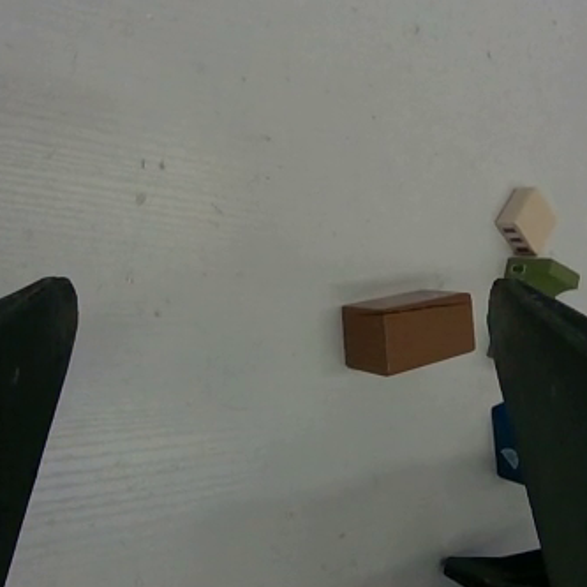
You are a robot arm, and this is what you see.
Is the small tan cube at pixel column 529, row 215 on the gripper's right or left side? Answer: Right for the small tan cube at pixel column 529, row 215.
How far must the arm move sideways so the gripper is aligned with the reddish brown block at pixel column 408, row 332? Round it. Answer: About 5 cm to the right.
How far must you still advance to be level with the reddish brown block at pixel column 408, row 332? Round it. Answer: I'd say 9 cm.
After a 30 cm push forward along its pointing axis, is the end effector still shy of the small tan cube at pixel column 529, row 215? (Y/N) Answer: N
